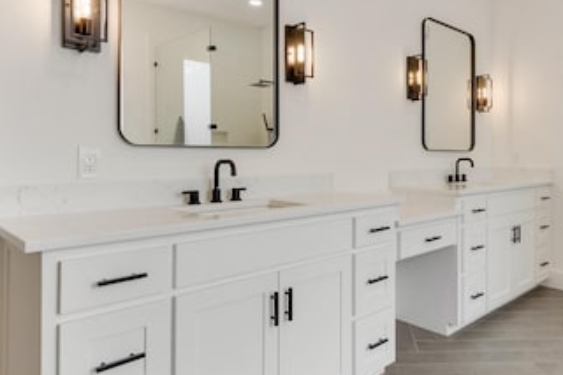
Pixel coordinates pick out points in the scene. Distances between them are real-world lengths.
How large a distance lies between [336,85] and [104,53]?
1.30 meters

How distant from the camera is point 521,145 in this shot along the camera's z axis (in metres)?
3.69

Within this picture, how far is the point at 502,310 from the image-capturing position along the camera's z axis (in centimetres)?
307

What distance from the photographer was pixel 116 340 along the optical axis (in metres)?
1.44

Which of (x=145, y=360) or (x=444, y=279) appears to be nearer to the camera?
(x=145, y=360)

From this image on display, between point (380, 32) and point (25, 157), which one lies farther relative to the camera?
point (380, 32)

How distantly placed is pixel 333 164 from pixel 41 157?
4.81 ft

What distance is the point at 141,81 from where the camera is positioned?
2.03m

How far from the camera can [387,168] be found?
3039 millimetres

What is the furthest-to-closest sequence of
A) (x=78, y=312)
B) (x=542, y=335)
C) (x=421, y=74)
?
(x=421, y=74)
(x=542, y=335)
(x=78, y=312)

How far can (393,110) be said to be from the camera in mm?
3058

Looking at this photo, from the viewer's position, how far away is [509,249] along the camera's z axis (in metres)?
2.98

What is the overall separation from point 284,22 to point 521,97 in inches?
98.1

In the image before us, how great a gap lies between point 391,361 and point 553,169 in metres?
2.43

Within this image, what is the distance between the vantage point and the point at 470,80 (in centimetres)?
365

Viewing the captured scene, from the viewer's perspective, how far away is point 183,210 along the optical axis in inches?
77.0

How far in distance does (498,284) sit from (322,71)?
6.24ft

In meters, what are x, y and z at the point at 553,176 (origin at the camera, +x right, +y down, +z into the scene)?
(2.38, -0.09, 3.45)

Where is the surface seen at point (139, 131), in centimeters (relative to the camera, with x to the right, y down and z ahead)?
(-56, -25, 203)

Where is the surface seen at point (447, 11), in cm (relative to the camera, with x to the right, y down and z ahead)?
(141, -149, 341)

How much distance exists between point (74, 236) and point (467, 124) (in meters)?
3.23

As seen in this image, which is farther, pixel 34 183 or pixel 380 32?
pixel 380 32

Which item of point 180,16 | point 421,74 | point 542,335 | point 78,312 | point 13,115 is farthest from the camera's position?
point 421,74
